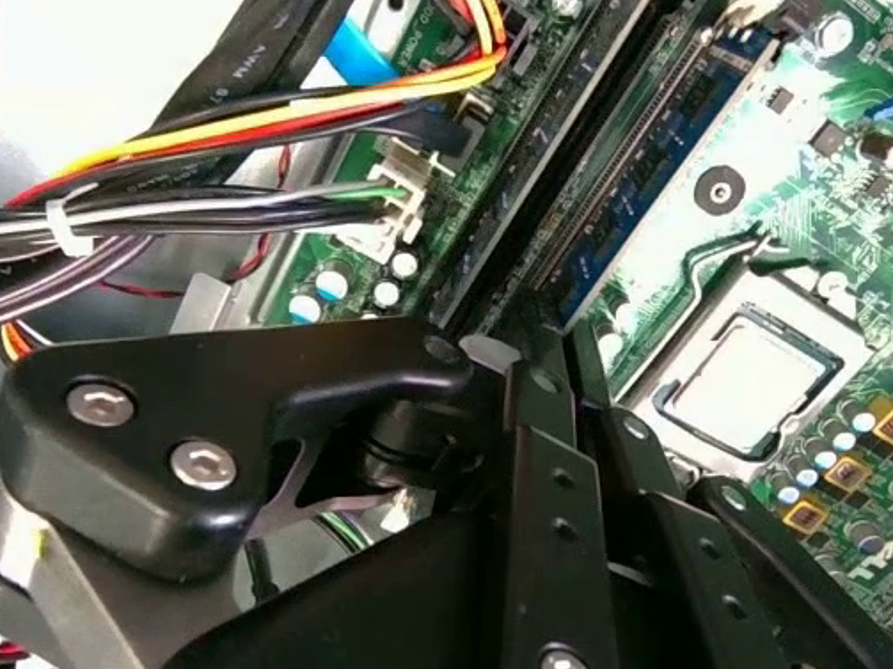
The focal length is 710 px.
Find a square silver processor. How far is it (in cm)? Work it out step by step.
Pixel: (762, 354)
Edge pixels: (677, 453), (810, 298)
Size in the image = sqrt((810 - 677)^2 + (453 - 298)^2) = 204 px
Real size: about 5.4 cm
Depth = focal length * real size / size in the image = 710 * 5.4 / 204 = 18.8 cm
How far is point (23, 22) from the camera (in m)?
0.17
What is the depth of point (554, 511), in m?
0.09
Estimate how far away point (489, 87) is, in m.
0.15
